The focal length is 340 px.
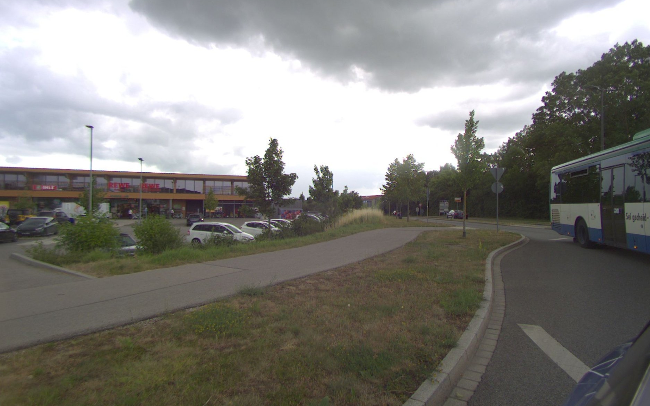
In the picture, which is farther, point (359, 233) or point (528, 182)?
point (528, 182)

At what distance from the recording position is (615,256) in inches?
367

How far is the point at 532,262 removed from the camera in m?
8.47

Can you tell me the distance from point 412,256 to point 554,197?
31.9ft

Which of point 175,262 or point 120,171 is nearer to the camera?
point 175,262

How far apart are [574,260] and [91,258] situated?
39.8 ft

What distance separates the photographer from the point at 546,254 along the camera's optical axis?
32.0ft

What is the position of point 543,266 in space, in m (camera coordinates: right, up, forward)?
(5.13, -1.42, 8.14)

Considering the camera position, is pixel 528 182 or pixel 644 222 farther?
pixel 528 182

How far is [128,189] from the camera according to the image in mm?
63079

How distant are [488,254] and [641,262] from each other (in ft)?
11.0

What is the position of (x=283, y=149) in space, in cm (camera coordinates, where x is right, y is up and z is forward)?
(-221, 276, 1851)

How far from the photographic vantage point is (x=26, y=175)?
57.5m

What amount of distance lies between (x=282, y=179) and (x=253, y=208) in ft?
7.95

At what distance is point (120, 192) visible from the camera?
184 feet

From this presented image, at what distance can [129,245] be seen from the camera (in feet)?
39.2

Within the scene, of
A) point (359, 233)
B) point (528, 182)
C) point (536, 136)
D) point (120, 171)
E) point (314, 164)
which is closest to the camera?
point (359, 233)

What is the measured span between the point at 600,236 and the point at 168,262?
12276 mm

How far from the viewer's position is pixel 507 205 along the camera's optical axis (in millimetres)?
47208

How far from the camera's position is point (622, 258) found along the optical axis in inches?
348

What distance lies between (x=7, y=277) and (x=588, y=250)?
14767 mm

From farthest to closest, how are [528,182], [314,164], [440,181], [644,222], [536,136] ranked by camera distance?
[440,181] → [528,182] → [536,136] → [314,164] → [644,222]

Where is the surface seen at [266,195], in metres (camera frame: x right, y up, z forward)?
(-3.08, 0.37, 18.16)
